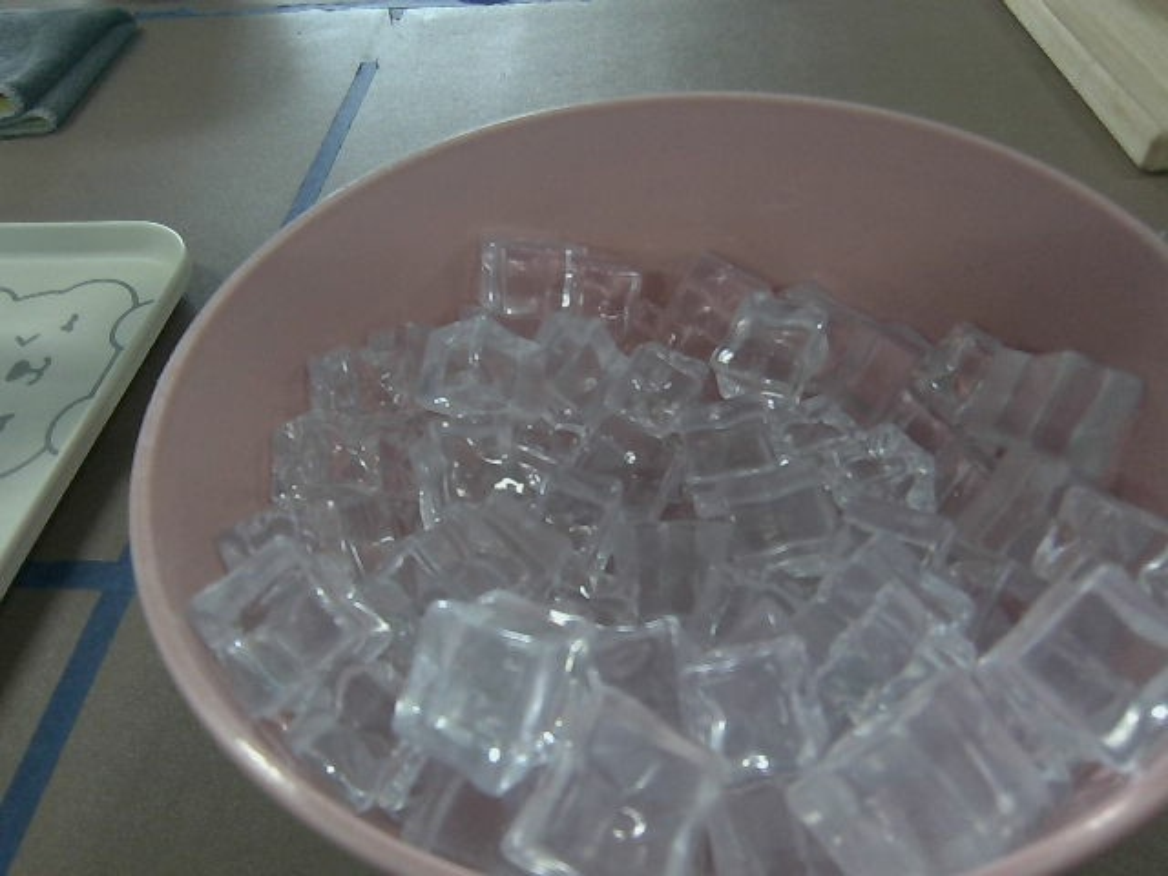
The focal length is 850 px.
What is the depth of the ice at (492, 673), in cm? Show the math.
Physical size ≈ 3.1 cm
Edges: (449, 766), (525, 604)
Apparent size = √((525 - 449)² + (766 - 604)²) = 179 px
Depth = focal length · physical size / apparent size = 850 · 3.1 / 179 = 14.7 cm
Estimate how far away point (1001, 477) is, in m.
0.185
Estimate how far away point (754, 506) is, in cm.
20.2
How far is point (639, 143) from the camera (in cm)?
22.4
